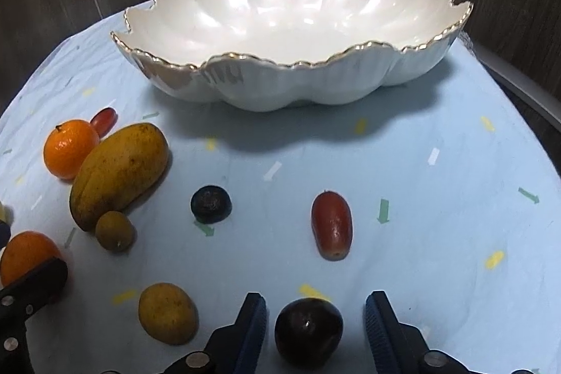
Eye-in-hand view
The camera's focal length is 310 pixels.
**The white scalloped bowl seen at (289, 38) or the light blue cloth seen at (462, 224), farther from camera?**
the white scalloped bowl

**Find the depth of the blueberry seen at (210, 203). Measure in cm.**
15.2 centimeters

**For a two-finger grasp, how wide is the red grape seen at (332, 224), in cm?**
1.9 centimeters

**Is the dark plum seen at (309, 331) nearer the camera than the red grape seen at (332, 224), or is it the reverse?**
the dark plum

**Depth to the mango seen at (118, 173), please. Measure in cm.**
14.4 centimeters

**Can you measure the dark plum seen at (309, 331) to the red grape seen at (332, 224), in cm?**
5.2 centimeters

